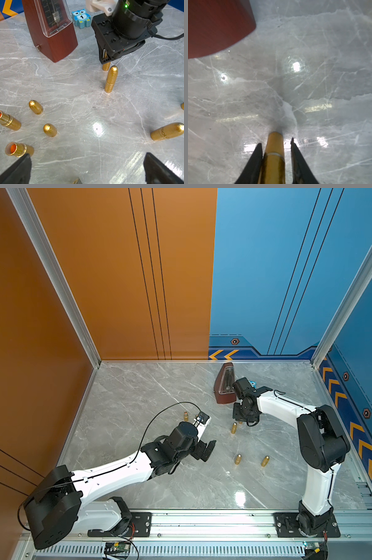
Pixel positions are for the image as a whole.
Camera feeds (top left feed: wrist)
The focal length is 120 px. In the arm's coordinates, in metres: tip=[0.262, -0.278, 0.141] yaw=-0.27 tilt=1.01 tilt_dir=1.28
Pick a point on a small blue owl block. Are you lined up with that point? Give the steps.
Small blue owl block: at (81, 18)
Where the gripper would land if lowered vertically: (86, 163)
Offset right in the image ≈ -0.018 m
Offset up in the image ≈ 0.377 m
Image right, in the arm's axes = (cos(yaw), sin(yaw)) = (cos(-0.27), sin(-0.27)) = (0.964, -0.267)
Image up, in the arm's axes = (-sin(yaw), cos(yaw)) = (0.267, 0.964)
Move = offset right × image right + offset up × image up = -0.018 × (0.964, -0.267) + 0.377 × (0.267, 0.964) = (0.083, 0.368) m
Goal = tip + move = (0.262, -0.278) + (0.083, 0.368) = (0.345, 0.090) m
Length of the move = √(0.083² + 0.368²) = 0.377 m
Lined up (within 0.02 m)? 0.377 ≥ 0.02, so no
